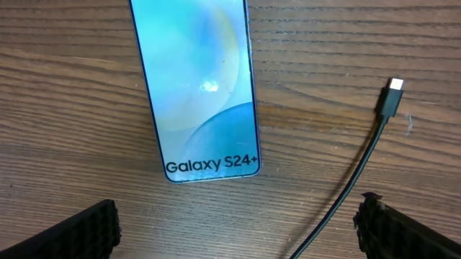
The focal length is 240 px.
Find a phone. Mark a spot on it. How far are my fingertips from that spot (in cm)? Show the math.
Where the fingertips would meet: at (228, 212), depth ≈ 9.5 cm
Phone: at (192, 32), depth ≈ 15.3 cm
Ahead = object depth - fingertip depth = 15.3 - 9.5 = 5.8 cm
Right of the fingertips ≈ -2.4 cm
Down from the fingertips ≈ -9.8 cm
Distance = sqrt(ahead^2 + right^2 + down^2) = sqrt(5.8^2 + (-2.4)^2 + (-9.8)^2) = 11.6 cm
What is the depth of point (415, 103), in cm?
17.4
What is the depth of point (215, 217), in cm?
20.1
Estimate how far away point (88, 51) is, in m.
0.164
